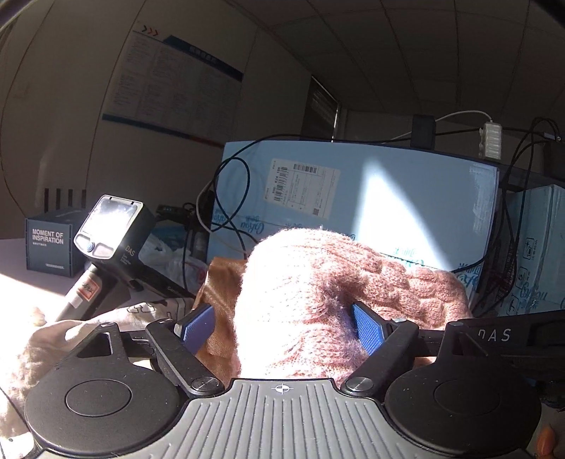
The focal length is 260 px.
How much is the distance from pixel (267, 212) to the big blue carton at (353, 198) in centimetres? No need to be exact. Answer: Straight line: 15 centimeters.
